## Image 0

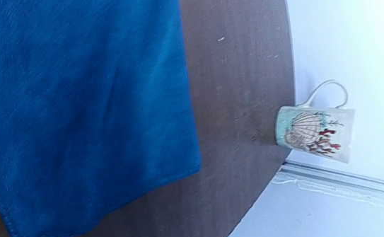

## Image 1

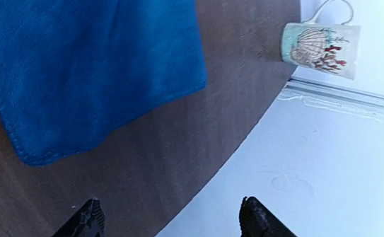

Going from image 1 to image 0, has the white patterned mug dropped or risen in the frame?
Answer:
dropped
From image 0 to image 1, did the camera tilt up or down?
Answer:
down
